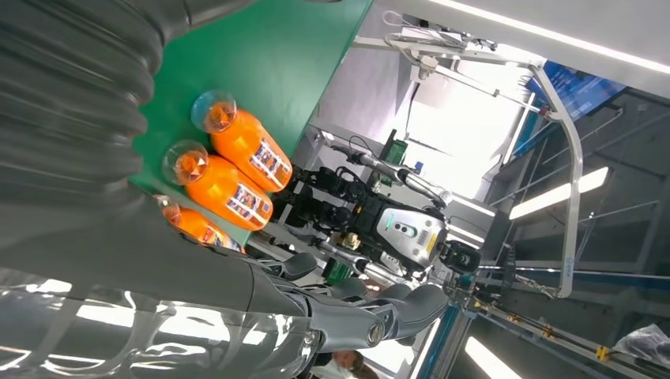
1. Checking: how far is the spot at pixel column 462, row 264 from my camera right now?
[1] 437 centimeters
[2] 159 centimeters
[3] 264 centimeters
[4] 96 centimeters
2
